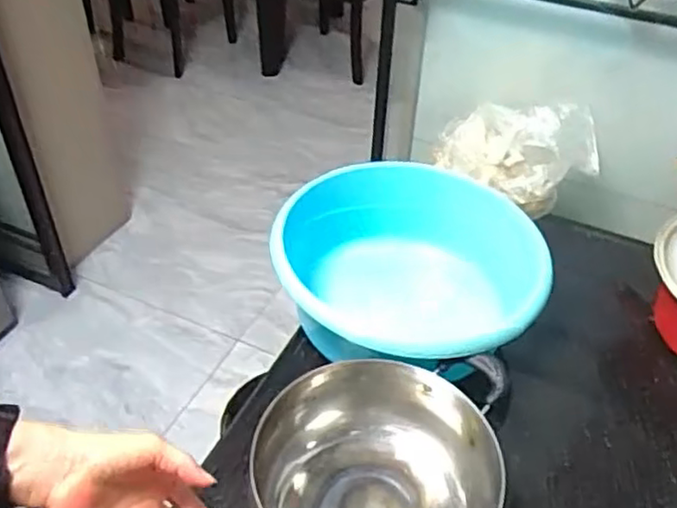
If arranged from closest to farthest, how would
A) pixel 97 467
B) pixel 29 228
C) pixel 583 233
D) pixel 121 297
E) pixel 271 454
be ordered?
pixel 97 467, pixel 271 454, pixel 583 233, pixel 29 228, pixel 121 297

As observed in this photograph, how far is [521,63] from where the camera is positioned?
99.1cm

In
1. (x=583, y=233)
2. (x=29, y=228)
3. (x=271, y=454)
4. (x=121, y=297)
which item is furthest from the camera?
(x=121, y=297)

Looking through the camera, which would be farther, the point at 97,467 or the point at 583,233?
the point at 583,233

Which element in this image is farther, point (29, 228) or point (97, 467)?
point (29, 228)

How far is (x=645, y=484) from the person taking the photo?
671mm

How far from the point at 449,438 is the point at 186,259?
4.849ft

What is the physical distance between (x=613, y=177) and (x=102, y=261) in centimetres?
152.9

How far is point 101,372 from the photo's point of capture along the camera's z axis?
1711 millimetres

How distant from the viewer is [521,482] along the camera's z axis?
2.225 ft

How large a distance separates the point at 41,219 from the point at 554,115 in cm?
140.1

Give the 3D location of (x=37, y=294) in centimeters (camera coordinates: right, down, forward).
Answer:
(-87.3, 11.6, 193.8)

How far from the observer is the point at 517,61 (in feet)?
3.25

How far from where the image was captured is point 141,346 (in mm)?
1781

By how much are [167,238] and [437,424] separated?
5.225ft

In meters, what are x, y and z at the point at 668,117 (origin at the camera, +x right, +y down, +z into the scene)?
(0.491, -0.203, 0.985)

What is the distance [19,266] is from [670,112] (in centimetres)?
167.5

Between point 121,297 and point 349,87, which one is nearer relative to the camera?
point 121,297

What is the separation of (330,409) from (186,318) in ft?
4.14

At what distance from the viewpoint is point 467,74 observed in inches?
41.22

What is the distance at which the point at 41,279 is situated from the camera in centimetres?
189.5

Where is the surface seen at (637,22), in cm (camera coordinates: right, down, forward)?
(39.2, -30.4, 86.8)

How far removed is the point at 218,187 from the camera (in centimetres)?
225.6
